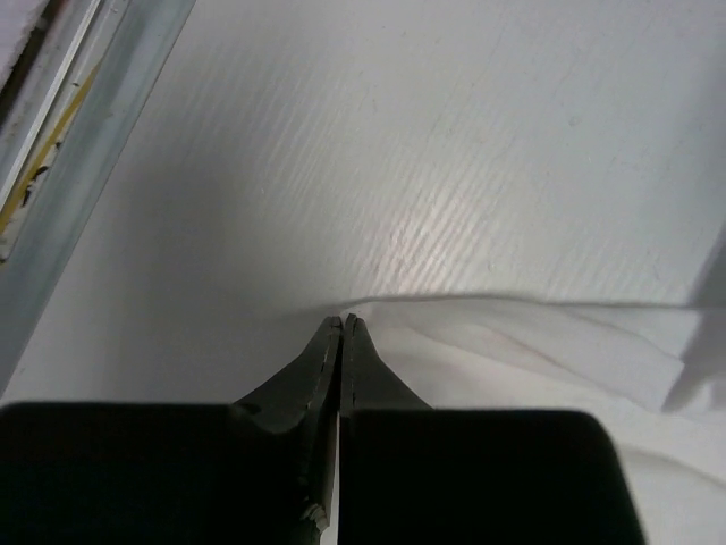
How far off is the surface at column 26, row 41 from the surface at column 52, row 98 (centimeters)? 1.7 cm.
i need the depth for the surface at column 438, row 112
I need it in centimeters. 15.4 cm.
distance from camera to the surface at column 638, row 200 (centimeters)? 16.7 cm.
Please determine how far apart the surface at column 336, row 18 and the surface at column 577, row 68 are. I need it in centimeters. 8.8 cm.
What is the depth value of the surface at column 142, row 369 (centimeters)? 15.2 cm.
